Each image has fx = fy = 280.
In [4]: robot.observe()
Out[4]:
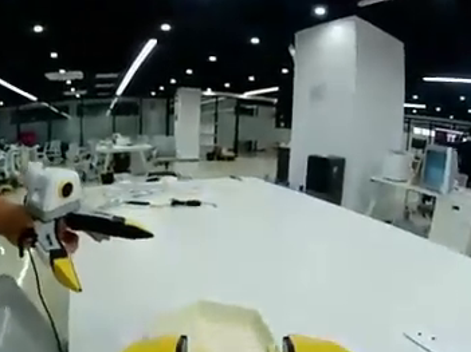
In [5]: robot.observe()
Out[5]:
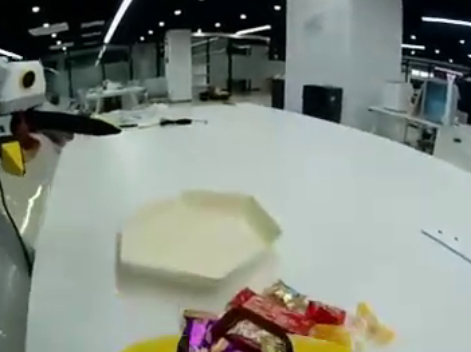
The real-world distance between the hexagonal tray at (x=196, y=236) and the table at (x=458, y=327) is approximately 1.2 ft.
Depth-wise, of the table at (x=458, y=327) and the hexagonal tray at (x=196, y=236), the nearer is the table.
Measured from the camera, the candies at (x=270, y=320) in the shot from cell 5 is 0.8 ft away.
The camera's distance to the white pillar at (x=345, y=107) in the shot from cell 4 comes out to 9.3 ft.
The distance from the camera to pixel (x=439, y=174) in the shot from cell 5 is 2.3 ft.
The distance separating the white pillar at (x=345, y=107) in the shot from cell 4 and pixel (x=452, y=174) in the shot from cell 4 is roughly 4.4 ft.
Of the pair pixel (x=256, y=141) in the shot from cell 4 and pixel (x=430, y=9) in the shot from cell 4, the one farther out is pixel (x=256, y=141) in the shot from cell 4.
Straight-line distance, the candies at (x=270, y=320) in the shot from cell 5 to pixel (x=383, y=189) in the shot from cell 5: 1.5 ft.
